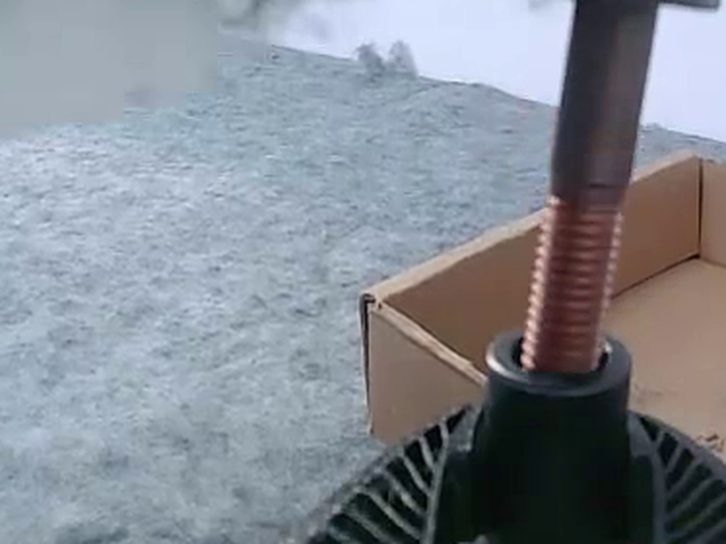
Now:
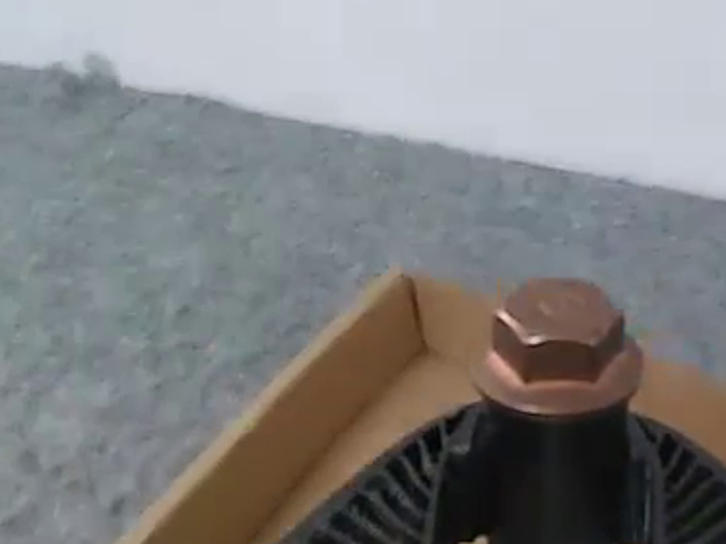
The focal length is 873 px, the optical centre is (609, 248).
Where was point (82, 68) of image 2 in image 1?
[388, 54]
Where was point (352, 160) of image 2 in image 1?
hidden
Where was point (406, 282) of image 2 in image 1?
[698, 163]
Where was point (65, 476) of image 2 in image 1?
[350, 290]
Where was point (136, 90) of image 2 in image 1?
[429, 79]
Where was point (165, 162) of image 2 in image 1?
[453, 119]
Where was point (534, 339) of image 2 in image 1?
moved
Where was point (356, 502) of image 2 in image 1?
on the gripper
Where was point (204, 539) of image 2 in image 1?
[495, 321]
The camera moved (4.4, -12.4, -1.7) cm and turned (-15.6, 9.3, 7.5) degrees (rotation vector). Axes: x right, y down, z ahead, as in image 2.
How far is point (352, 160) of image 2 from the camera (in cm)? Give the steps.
In image 1: hidden, so can't triangulate
Depth ≈ 41.9 cm
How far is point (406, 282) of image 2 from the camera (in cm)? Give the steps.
In image 1: (698, 163)
Lens distortion: small
Corrected for the turn = (698, 163) rotated by (15.6, -9.3, -7.5) degrees = (528, -92)
Shift in y = -92 − 282 = -374 px
Pixels from centre = -92 − 248 = -340 px
Depth = (focal length × move down − pixels from centre × move ahead) / shift = (873 × (-12.4) − (-340) × (-1.7)) / (-374) = (-10825.2 − 578) / (-374) = -11403.2 / (-374) = 30.5 cm
